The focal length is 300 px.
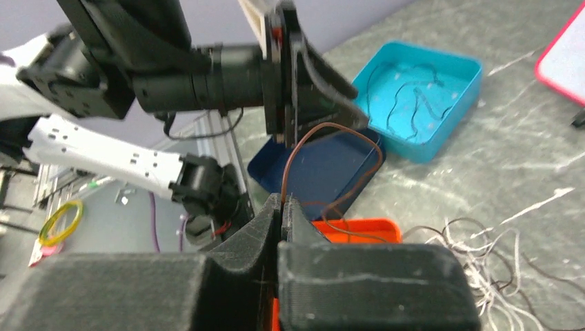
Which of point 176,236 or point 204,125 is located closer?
point 176,236

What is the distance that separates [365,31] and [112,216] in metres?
0.739

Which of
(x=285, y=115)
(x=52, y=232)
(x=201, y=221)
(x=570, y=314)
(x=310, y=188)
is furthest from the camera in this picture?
(x=52, y=232)

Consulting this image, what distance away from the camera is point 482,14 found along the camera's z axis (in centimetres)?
58.9

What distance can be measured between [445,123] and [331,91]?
0.895ft

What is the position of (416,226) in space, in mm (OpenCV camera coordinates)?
(175, 92, 442)

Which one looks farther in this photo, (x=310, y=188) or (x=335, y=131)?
(x=310, y=188)

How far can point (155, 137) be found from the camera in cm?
77.2

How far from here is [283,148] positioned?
1.970 ft

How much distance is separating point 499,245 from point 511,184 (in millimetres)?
91

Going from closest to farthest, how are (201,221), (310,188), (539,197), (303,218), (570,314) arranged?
(303,218) < (570,314) < (539,197) < (310,188) < (201,221)

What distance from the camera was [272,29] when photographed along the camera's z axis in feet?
0.704

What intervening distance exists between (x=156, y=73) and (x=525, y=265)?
0.463 meters

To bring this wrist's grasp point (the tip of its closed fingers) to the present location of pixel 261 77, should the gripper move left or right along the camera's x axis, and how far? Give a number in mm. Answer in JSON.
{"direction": "left", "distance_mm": 23}

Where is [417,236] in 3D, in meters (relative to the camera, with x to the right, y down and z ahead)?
(0.173, 0.106, 0.434)

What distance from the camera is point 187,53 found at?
22.3 cm

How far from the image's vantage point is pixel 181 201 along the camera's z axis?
472mm

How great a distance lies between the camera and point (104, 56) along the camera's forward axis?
0.222 m

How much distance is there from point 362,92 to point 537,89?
0.281m

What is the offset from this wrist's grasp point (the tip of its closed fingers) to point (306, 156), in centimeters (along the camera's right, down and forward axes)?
(2.3, -3.4, 42.9)

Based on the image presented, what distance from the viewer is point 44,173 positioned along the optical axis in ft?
3.036

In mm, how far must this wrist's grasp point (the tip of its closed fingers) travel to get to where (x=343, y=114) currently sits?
154

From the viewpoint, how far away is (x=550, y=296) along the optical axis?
34.7 centimetres

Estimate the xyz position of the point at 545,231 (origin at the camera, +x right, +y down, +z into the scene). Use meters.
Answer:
(0.317, 0.086, 0.379)

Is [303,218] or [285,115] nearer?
[303,218]

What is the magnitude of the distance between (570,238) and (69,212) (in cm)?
100.9

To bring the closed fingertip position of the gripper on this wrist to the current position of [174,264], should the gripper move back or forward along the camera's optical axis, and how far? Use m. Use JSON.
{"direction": "back", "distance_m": 0.116}
